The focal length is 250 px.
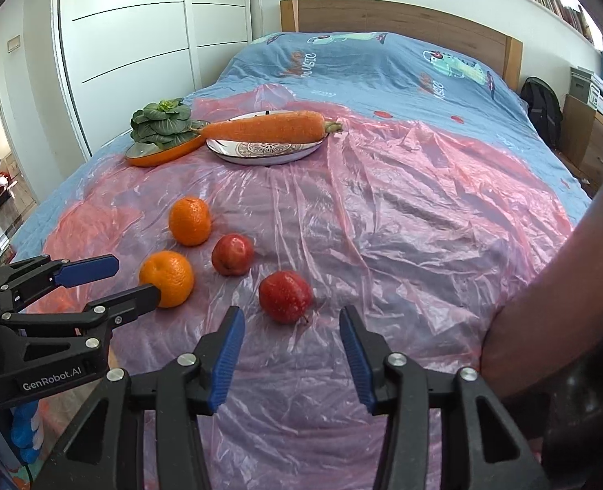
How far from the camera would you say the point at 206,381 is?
67 millimetres

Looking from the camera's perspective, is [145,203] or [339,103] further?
[339,103]

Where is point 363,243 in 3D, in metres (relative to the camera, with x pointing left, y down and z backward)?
(-0.049, -0.001, -0.194)

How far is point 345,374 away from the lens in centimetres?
13.5

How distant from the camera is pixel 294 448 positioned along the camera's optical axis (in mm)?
104

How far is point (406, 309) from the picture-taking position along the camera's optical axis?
0.157 meters

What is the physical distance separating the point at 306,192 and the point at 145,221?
175mm

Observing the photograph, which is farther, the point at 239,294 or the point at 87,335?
the point at 239,294

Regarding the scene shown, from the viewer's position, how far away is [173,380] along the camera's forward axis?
62mm

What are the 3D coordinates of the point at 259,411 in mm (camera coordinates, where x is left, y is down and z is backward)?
(24, 96, -120)

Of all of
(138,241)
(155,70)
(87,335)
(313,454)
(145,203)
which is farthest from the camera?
(155,70)

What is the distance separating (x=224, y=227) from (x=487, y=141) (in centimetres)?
58.3

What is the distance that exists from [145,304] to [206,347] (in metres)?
0.081

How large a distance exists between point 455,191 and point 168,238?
1.014 feet

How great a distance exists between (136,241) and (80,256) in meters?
0.073

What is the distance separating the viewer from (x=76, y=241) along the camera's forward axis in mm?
201

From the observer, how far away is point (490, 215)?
204mm

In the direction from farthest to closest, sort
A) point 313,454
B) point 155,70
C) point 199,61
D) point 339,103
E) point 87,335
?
point 199,61 > point 155,70 > point 339,103 > point 313,454 > point 87,335

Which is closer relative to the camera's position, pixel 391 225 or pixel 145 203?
pixel 391 225

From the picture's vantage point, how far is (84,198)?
0.940ft

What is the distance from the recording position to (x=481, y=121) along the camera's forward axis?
1.774ft

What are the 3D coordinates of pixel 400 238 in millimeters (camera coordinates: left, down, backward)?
(-81, -5, -195)

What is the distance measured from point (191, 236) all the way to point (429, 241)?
0.206 meters
